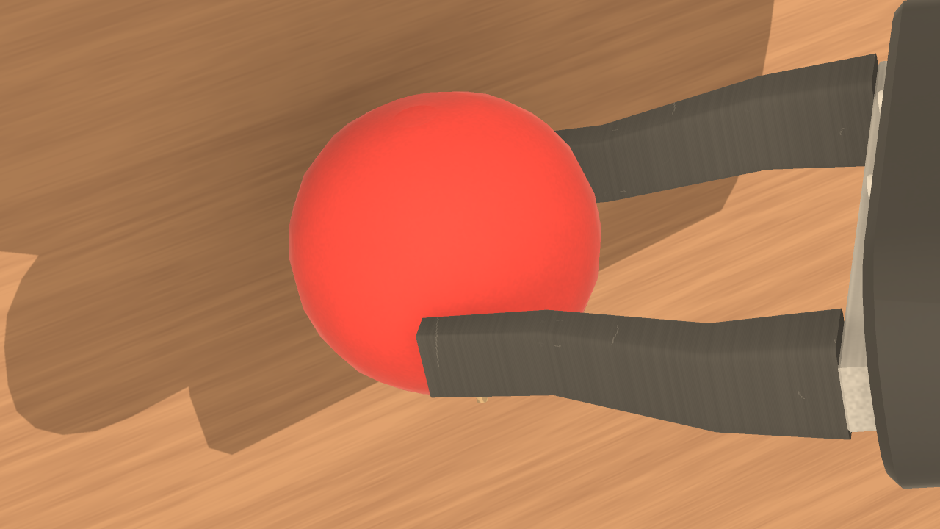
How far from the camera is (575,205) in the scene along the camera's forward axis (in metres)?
0.555

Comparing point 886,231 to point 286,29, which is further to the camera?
point 286,29

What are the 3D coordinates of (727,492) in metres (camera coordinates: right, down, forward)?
(0.070, 0.062, 0.747)

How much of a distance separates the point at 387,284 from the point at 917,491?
12.15 inches

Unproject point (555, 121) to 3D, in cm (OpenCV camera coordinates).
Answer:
(2.0, -3.3, 63.4)

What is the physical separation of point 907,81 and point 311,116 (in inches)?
5.03

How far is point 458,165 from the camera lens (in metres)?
0.544

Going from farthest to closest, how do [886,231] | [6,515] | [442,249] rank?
[6,515] > [442,249] > [886,231]

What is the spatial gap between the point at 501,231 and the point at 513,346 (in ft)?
0.081

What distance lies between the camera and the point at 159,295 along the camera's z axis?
0.585m

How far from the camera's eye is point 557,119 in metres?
0.634

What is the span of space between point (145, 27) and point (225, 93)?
0.028m

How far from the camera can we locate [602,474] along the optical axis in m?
0.710

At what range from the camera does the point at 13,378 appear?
0.571m

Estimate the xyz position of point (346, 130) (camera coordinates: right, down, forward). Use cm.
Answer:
(-2.6, -2.8, 56.6)

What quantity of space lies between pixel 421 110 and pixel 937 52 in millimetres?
105

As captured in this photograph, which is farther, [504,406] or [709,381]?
[504,406]

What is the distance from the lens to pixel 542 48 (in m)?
0.619

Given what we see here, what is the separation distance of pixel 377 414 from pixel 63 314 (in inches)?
3.96

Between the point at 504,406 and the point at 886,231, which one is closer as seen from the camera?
the point at 886,231

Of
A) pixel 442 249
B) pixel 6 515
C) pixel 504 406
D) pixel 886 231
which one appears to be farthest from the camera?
pixel 504 406

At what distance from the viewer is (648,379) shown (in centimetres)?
51.8

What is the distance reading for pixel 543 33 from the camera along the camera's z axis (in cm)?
61.7
